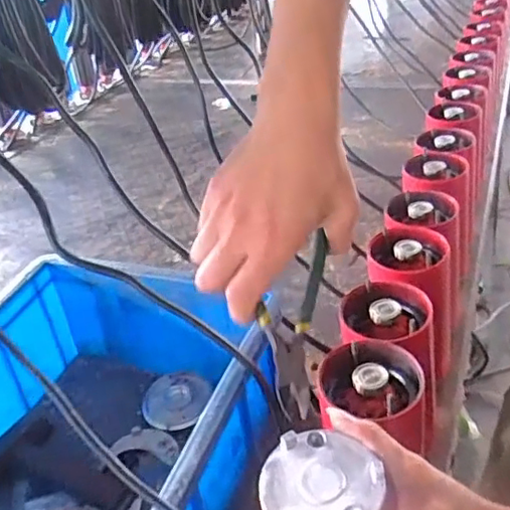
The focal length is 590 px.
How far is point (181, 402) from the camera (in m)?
0.624
